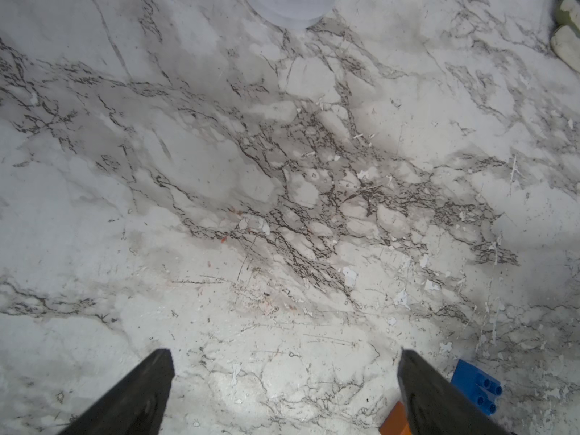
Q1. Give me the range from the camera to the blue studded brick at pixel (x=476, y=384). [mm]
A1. 226 mm.

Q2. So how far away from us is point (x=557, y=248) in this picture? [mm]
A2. 294 mm.

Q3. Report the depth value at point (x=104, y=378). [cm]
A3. 17.0 cm.

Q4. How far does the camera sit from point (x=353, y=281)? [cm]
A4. 22.5 cm.

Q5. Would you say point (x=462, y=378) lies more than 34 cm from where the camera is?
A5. No.

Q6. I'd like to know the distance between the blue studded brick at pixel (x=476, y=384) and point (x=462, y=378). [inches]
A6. 0.4 in.

